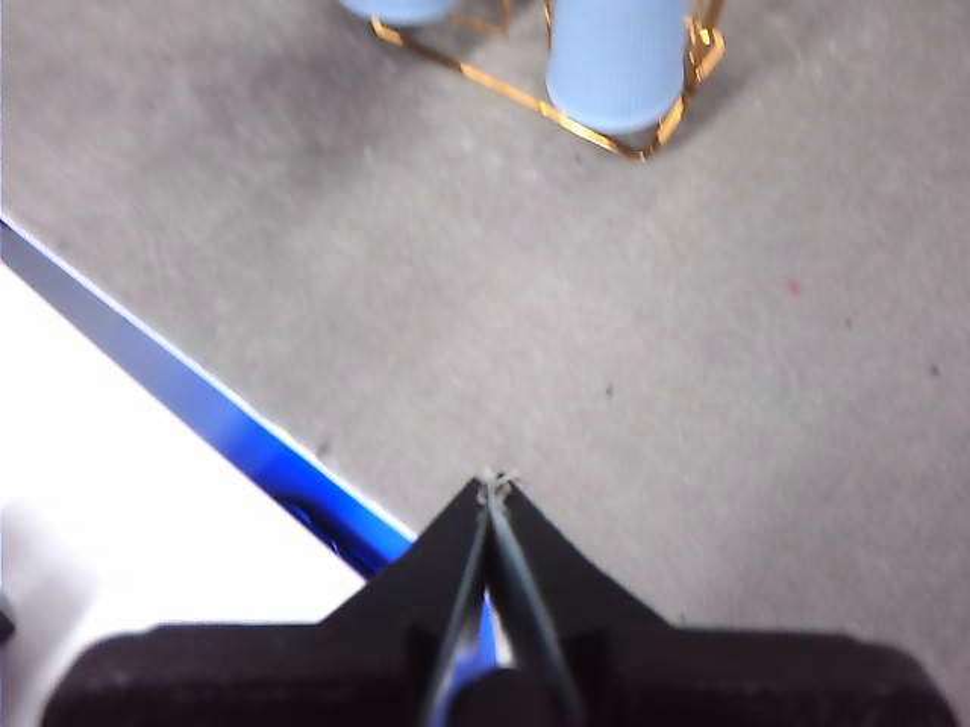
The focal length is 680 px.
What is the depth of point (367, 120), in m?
0.461
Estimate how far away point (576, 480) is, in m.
0.369
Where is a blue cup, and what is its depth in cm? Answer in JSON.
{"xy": [614, 76], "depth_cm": 37.6}
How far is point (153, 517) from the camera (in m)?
0.351
